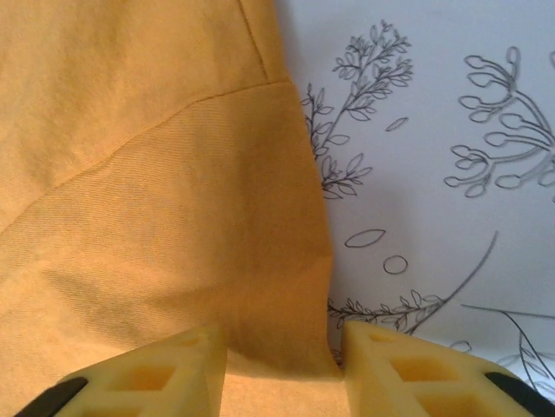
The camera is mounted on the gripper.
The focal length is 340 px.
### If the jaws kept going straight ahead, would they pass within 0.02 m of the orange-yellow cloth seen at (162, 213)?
no

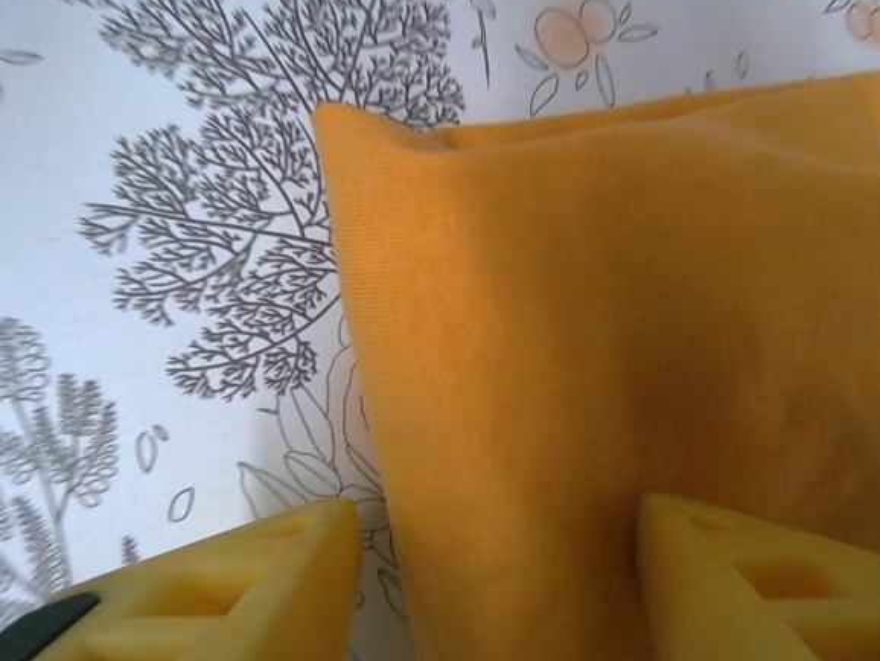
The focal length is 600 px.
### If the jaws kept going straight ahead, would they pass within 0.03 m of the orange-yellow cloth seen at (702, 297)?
no

